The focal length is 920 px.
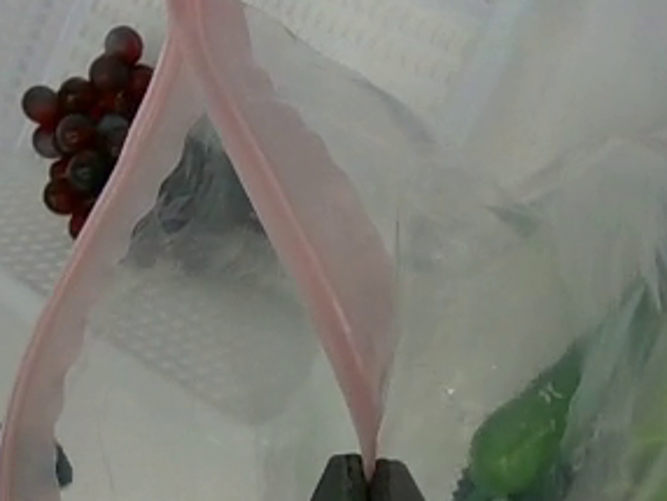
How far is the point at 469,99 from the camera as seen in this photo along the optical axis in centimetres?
36.3

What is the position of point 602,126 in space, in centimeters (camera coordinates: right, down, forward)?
(12.8, -5.8, 43.9)

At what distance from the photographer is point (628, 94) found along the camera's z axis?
1.429 ft

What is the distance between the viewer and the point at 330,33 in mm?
506

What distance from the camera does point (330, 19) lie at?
19.95 inches

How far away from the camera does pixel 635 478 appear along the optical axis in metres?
0.344

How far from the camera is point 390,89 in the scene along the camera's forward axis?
484mm

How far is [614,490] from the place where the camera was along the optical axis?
345 millimetres

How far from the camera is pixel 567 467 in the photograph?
0.346 meters

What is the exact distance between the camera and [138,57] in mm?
520
